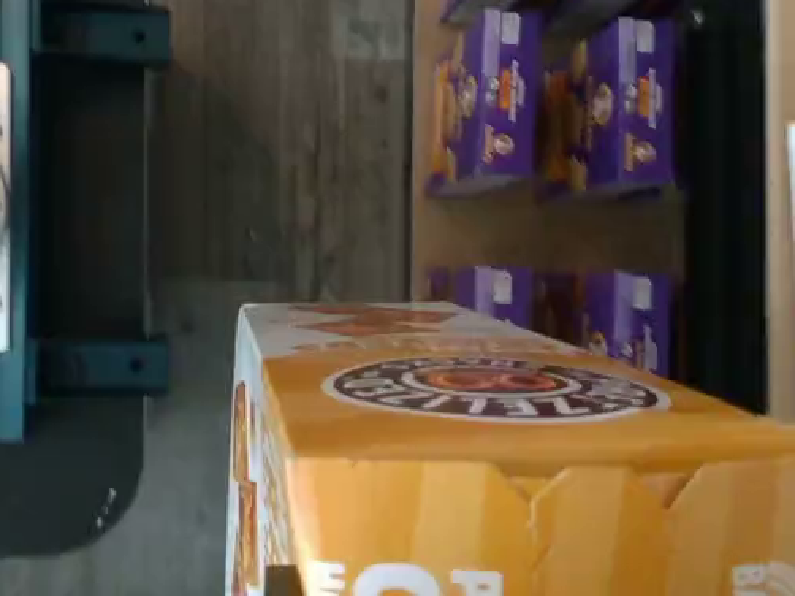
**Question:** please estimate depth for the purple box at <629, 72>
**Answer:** about 0.801 m

